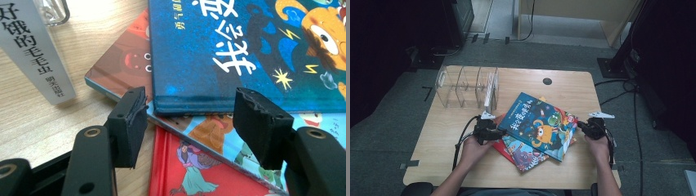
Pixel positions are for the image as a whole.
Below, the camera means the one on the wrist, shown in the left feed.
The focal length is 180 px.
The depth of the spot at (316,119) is 14 cm.
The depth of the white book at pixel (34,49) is 7 cm.
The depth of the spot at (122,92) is 11 cm.
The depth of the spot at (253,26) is 15 cm.
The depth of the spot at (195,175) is 11 cm.
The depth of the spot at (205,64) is 11 cm.
